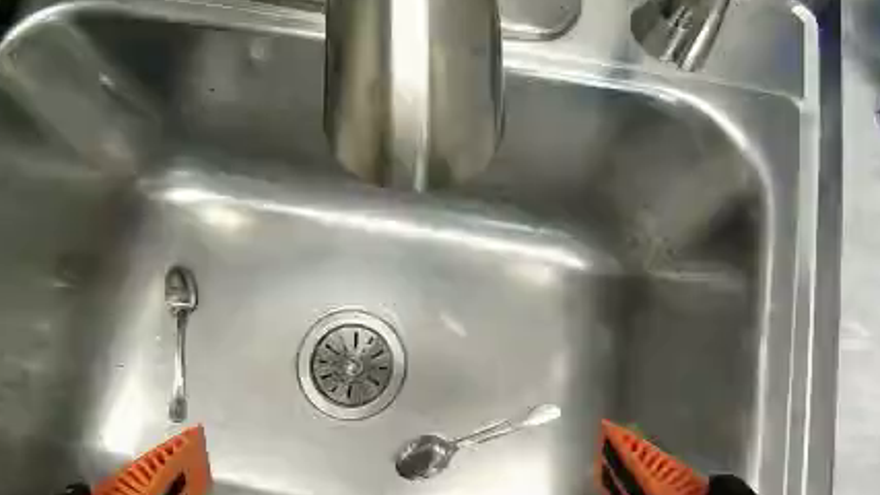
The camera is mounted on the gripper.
Question: Exceeds 5 cm in width: the round drain?
Answer: Yes

Question: Estimate the distance from the camera to the round drain.
Answer: Approx. 51.2 cm

